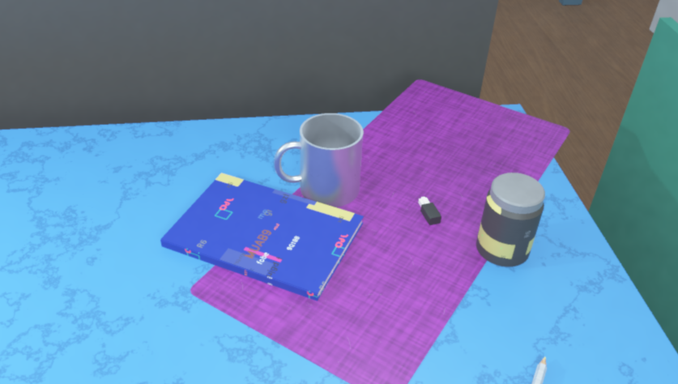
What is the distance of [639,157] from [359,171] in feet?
1.839

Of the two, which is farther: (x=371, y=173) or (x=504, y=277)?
(x=371, y=173)

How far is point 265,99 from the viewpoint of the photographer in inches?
51.35

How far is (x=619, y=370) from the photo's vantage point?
722mm

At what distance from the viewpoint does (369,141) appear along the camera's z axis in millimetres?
1036

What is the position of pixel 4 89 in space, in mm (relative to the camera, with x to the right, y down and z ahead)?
(-621, -190, 1216)

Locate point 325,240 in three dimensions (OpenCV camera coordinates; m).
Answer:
(-0.018, 0.062, 0.845)

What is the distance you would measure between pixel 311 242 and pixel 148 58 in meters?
0.581

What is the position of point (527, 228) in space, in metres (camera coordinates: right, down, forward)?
(0.226, 0.043, 0.787)

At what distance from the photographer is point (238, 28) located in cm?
120.1

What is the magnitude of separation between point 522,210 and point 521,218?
0.012 meters

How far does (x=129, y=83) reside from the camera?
48.89 inches

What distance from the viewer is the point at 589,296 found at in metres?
0.803

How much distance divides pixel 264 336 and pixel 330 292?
9.9 centimetres

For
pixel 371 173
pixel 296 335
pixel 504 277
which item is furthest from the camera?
pixel 371 173

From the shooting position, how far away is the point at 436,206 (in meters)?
0.921

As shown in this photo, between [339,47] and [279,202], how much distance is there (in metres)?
0.464

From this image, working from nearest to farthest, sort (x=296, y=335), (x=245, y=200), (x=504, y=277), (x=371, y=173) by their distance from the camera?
(x=296, y=335) → (x=504, y=277) → (x=245, y=200) → (x=371, y=173)

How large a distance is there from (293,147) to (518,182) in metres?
0.295

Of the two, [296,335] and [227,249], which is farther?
[227,249]

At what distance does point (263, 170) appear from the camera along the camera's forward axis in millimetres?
973

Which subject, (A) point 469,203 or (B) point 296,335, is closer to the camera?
(B) point 296,335

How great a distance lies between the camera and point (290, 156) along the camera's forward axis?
1.001m
